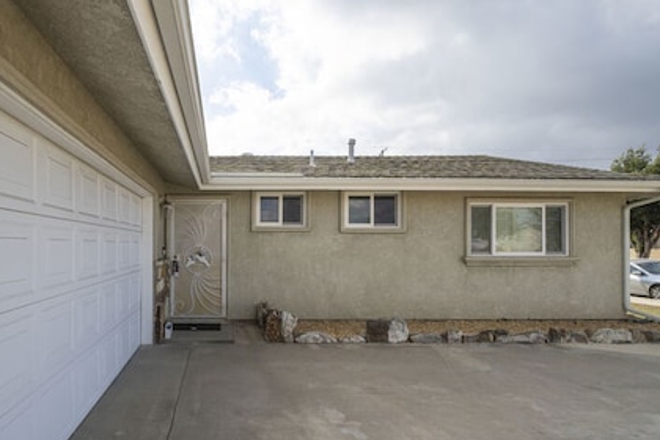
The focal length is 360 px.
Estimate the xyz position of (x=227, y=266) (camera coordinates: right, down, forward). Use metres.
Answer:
(-2.20, 1.00, 7.21)

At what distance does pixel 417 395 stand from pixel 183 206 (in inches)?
218

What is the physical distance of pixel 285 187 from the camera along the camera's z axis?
720 centimetres

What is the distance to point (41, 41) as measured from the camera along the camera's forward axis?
2.15 meters

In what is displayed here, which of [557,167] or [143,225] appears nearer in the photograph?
[143,225]

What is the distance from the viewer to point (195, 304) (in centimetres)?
706

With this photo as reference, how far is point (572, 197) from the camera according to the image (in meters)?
8.79

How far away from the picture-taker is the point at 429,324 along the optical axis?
7.54m

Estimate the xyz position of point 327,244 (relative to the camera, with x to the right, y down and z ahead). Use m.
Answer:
(-0.12, 0.56, 7.66)

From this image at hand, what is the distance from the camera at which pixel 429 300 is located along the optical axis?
26.1 ft

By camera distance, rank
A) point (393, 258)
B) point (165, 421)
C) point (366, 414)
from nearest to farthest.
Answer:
1. point (165, 421)
2. point (366, 414)
3. point (393, 258)

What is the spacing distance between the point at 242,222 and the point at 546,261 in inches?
253

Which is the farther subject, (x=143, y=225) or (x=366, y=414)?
(x=143, y=225)

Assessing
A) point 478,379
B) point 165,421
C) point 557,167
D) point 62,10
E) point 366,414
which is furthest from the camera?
point 557,167

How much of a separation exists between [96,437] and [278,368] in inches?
98.2

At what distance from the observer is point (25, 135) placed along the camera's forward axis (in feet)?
7.25

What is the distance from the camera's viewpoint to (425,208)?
8160 mm

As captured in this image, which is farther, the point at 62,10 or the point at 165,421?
the point at 165,421

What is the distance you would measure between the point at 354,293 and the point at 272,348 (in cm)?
248

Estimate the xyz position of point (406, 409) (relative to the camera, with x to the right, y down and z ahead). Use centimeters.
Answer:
(78, 205, 387)

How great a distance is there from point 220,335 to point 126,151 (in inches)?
139

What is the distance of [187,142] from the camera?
4263 millimetres

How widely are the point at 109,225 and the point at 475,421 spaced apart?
14.7 feet
